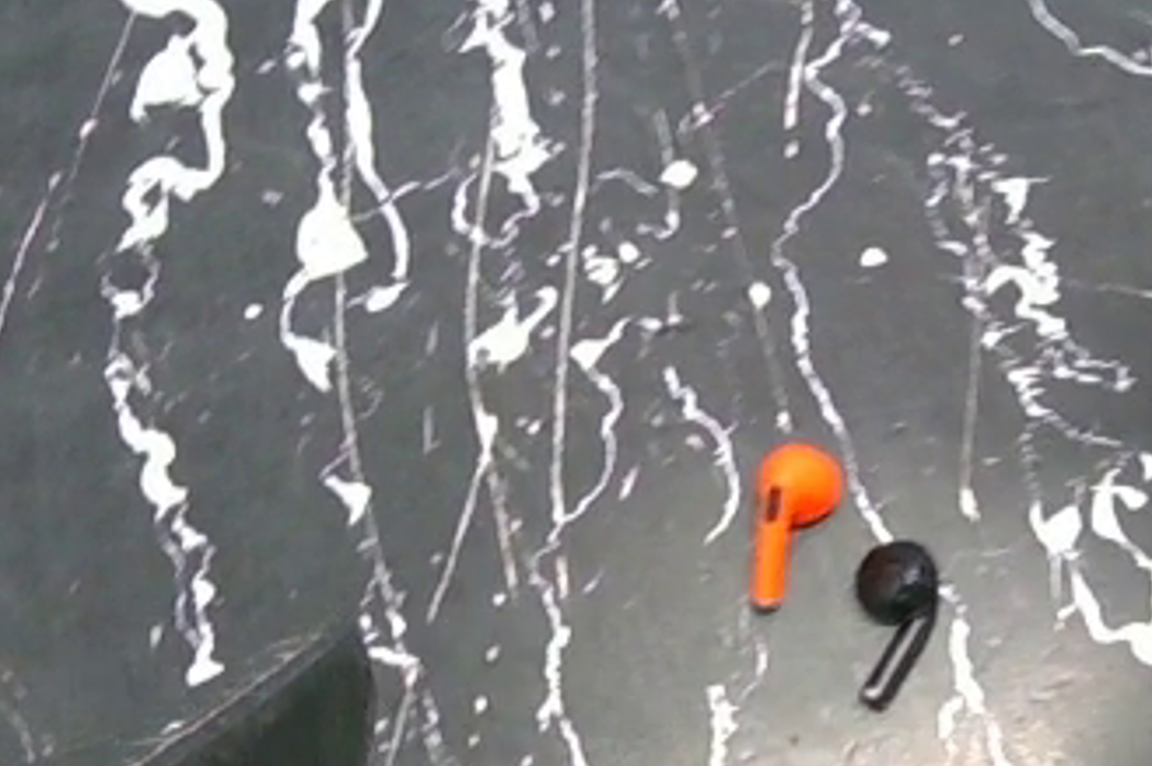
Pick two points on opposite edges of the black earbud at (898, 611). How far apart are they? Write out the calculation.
Physical size ≈ 2.9 cm
Endpoints: (898, 543), (898, 690)
Apparent size = 690 - 543 = 147 px
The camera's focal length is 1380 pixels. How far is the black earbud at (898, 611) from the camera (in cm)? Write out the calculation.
Depth = focal length · physical size / apparent size = 1380 · 2.9 / 147 = 27.2 cm
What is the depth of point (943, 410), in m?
0.293
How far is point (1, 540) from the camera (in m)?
0.282
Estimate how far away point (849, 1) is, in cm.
33.2
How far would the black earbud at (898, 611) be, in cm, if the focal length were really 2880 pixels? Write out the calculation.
Depth = focal length · physical size / apparent size = 2880 · 2.9 / 147 = 56.8 cm
